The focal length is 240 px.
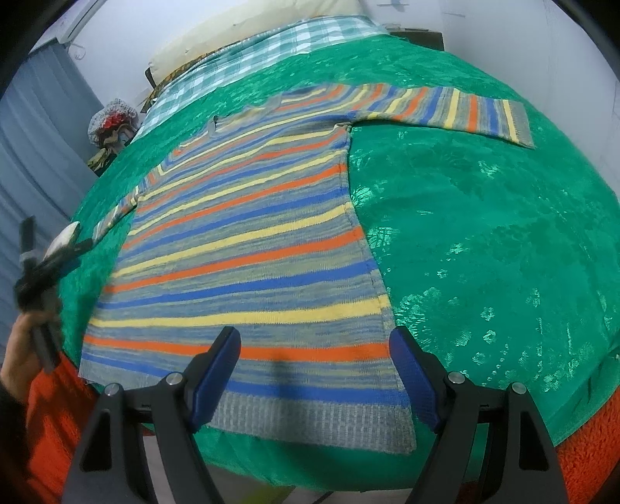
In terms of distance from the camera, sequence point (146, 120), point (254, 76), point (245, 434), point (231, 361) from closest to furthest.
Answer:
point (231, 361) < point (245, 434) < point (254, 76) < point (146, 120)

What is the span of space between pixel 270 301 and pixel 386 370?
0.091 metres

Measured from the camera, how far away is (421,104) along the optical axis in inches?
9.28

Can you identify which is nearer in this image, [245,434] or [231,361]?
[231,361]

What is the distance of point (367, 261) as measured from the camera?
158 mm

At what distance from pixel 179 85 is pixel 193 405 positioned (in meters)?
1.870

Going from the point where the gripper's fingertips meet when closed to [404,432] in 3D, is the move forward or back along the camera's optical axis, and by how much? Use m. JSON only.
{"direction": "back", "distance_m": 0.031}

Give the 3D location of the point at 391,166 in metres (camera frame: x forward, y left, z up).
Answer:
(0.199, -0.072, 0.090)

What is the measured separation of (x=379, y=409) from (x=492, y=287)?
10.1 cm

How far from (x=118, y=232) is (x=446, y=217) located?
50.7 cm

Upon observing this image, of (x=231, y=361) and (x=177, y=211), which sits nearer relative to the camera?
(x=231, y=361)

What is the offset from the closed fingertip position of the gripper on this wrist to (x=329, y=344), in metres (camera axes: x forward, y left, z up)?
(0.009, -0.009, -0.011)

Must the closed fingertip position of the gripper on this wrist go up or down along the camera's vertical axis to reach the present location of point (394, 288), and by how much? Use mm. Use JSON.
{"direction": "up", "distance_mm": 22}

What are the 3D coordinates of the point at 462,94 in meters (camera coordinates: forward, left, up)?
(0.218, -0.208, 0.236)

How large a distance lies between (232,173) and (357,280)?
0.732ft

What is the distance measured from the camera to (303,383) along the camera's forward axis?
131 mm

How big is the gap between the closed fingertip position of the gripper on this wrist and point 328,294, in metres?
0.033

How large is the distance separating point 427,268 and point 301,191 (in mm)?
133

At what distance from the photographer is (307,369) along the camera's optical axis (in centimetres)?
13.4

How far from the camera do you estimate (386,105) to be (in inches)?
10.14

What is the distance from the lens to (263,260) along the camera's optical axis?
187mm

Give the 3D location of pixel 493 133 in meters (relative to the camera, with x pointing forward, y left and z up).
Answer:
(0.180, -0.204, 0.149)

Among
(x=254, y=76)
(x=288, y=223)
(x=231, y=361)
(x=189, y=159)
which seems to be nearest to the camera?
(x=231, y=361)

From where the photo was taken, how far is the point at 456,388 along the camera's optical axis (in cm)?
6.3

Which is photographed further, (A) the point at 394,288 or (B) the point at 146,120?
(B) the point at 146,120

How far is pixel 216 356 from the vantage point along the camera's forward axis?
8.7 centimetres

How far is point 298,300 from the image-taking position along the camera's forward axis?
16.0 centimetres
